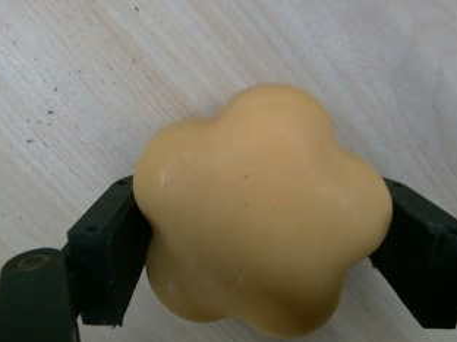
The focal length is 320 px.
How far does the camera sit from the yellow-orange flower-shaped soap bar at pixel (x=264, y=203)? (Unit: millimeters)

The camera is 67 mm from the yellow-orange flower-shaped soap bar at pixel (x=264, y=203).

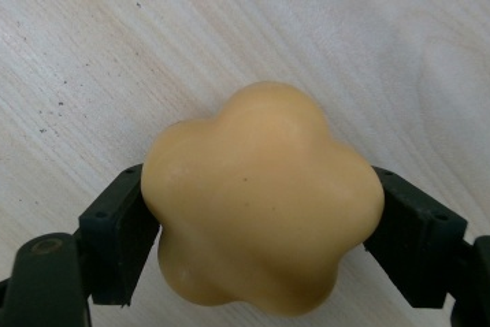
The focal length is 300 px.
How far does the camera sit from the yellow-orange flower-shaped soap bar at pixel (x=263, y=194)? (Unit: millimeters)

The camera is 67 mm from the yellow-orange flower-shaped soap bar at pixel (x=263, y=194).

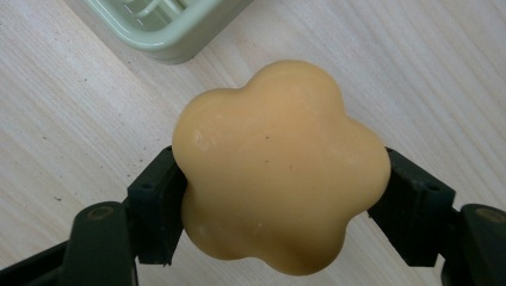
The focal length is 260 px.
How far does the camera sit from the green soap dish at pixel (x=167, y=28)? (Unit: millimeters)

The camera is 113 mm from the green soap dish at pixel (x=167, y=28).

